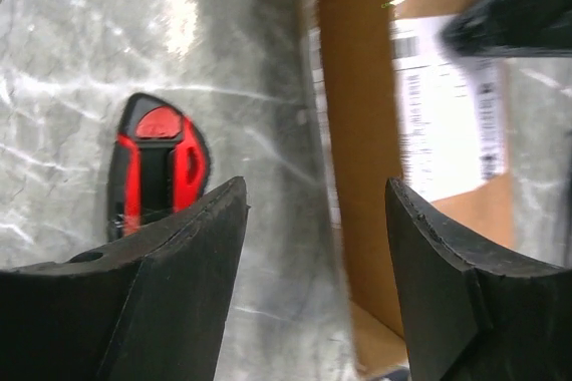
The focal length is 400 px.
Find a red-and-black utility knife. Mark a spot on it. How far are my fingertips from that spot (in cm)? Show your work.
Where the fingertips would meet: at (314, 187), depth ≈ 14.9 cm
Red-and-black utility knife: at (159, 172), depth ≈ 16.2 cm
Forward = object depth - fingertip depth = 16.2 - 14.9 = 1.3 cm
Right of the fingertips ≈ -6.5 cm
Down from the fingertips ≈ -0.4 cm
Straight-line distance = √(forward² + right² + down²) = √(1.3² + (-6.5)² + (-0.4)²) = 6.6 cm
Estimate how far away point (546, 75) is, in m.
0.349
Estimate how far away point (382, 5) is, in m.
0.147
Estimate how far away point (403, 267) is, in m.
0.109
